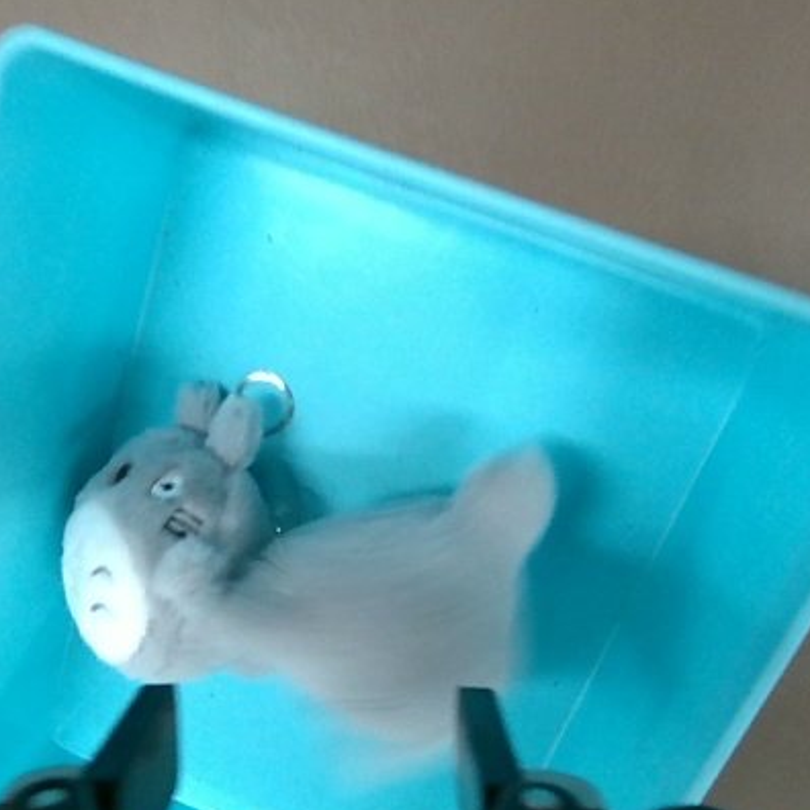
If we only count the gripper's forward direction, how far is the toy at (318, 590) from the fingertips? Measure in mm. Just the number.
114

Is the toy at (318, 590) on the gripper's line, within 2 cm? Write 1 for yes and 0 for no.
1

